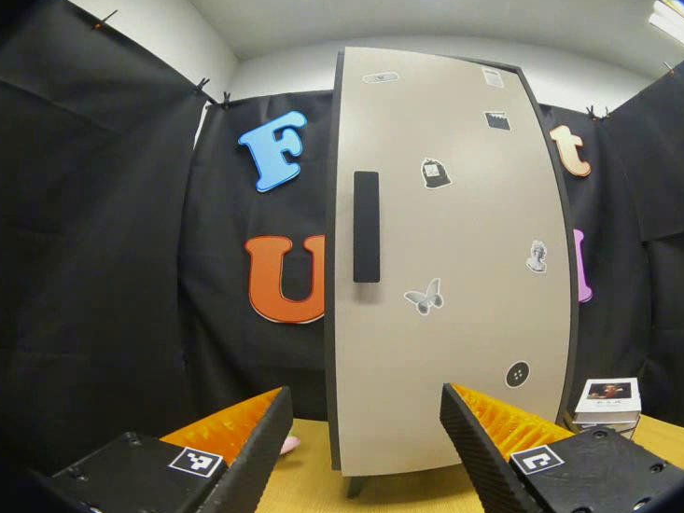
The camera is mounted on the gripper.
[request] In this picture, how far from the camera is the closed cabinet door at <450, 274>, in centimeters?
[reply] 35.0 centimeters
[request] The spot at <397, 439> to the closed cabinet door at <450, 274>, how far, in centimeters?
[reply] 26.1 centimeters
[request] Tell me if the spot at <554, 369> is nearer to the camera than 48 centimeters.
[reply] Yes
